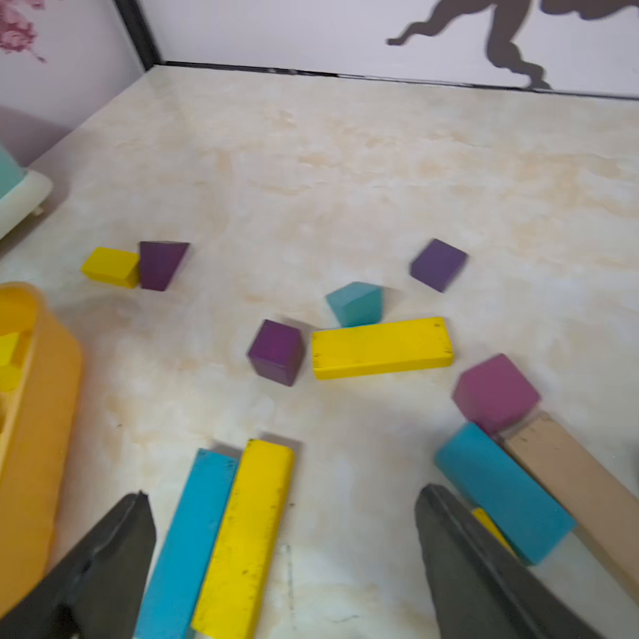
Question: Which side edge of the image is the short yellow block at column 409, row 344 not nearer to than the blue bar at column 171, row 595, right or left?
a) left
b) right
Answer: a

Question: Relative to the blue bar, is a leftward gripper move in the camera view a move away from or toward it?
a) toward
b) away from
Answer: a

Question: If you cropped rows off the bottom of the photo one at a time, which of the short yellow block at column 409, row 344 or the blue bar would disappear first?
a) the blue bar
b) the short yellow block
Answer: a

